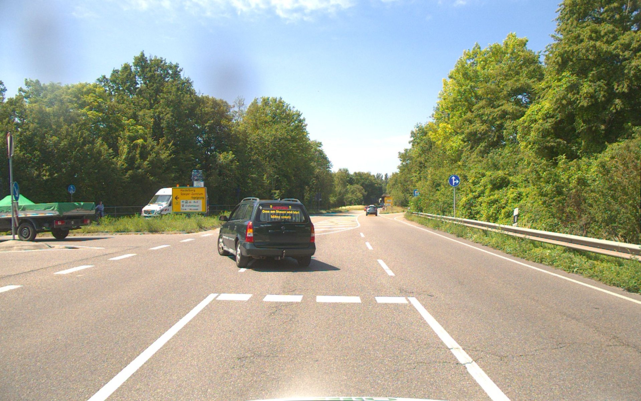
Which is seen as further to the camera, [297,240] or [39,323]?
[297,240]

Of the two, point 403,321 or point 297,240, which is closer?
point 403,321

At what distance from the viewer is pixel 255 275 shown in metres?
10.8

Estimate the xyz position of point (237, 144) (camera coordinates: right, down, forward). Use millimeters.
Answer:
(-10554, -6013, 64561)

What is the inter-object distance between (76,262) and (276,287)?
5.90 meters

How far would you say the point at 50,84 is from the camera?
1791 inches

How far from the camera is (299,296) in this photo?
27.7ft

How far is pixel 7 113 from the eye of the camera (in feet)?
125

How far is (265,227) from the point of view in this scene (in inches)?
441

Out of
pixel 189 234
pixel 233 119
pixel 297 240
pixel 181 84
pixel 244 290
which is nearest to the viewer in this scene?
pixel 244 290

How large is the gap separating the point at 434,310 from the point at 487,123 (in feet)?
98.0

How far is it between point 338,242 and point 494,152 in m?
18.5

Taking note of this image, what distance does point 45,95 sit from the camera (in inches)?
1746

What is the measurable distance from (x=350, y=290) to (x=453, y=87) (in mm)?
31158

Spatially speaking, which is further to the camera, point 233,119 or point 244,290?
point 233,119

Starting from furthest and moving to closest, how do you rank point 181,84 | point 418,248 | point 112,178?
point 181,84, point 112,178, point 418,248

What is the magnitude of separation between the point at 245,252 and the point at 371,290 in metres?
3.23

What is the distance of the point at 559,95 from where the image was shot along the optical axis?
2041 cm

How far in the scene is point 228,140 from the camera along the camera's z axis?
2447 inches

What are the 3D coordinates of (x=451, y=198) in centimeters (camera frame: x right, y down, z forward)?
(822, 9, 3531)

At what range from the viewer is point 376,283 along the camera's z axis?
992 centimetres

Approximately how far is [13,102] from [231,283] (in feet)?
119

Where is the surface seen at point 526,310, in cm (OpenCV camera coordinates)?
(285, 152, 763)
